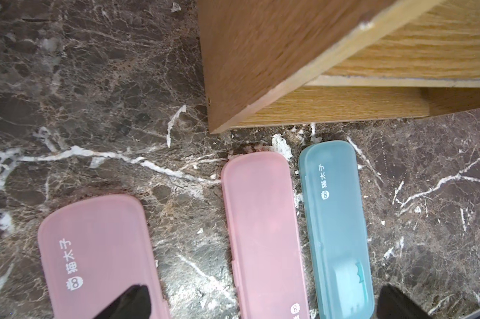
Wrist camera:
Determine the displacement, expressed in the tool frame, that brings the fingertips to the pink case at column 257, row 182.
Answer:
left by 0.6 cm, down by 4.3 cm and forward by 15.2 cm
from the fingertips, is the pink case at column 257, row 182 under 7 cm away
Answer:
no
